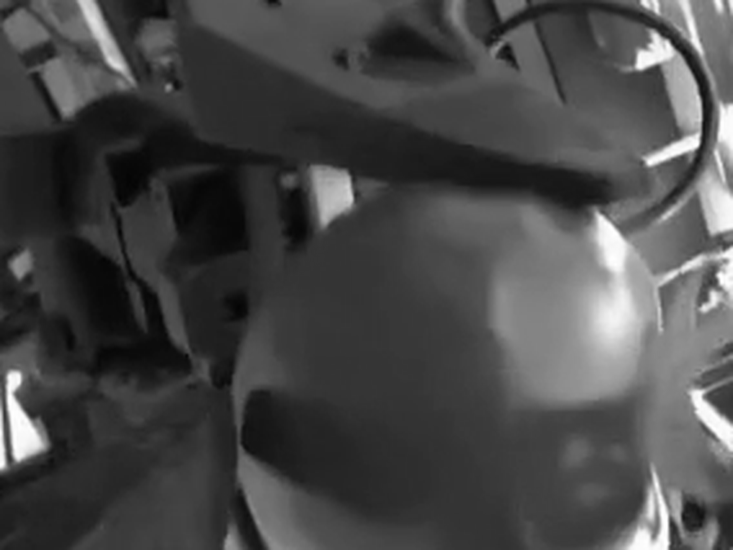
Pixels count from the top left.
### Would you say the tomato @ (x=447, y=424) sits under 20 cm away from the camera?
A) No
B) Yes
B)

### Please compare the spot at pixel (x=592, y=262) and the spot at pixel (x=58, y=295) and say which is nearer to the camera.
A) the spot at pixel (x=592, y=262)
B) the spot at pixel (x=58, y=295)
A)

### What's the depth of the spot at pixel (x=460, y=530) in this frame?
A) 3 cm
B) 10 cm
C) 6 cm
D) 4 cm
B)

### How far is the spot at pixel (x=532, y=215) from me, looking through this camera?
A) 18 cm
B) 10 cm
B)

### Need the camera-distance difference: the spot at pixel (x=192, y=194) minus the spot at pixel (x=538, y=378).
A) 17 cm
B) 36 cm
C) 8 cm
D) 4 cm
C)

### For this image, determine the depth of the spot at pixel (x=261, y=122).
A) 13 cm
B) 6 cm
A)

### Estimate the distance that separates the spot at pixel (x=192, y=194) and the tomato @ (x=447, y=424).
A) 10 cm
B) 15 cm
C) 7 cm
A)

